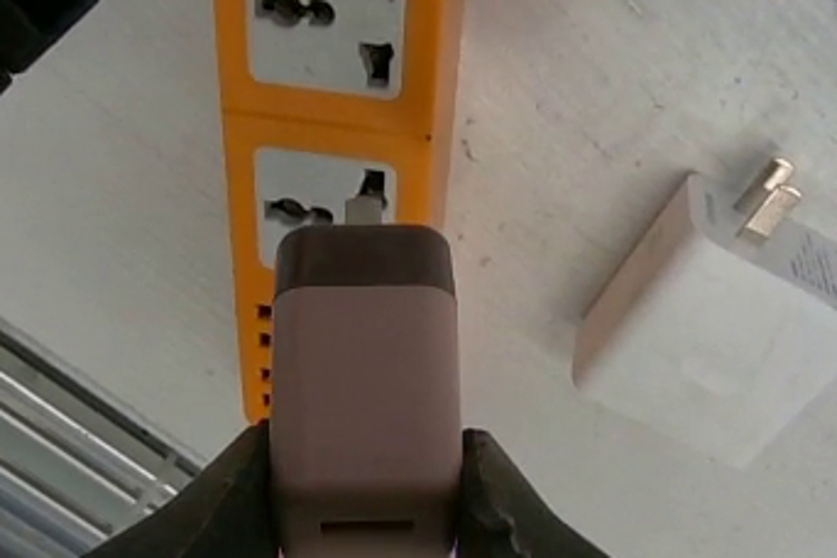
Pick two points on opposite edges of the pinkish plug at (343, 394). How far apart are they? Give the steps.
Physical size ≈ 2.5 cm
Opposite edges: (272, 394), (458, 394)
Size in the image = 458 − 272 = 186 px
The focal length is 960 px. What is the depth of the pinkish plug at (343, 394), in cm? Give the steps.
Depth = focal length × physical size ÷ size in the image = 960 × 2.5 ÷ 186 = 12.9 cm
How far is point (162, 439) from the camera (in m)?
0.339
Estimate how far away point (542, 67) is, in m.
0.227
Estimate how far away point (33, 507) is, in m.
0.380
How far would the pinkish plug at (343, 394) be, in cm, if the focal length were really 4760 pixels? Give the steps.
Depth = focal length × physical size ÷ size in the image = 4760 × 2.5 ÷ 186 = 64.0 cm
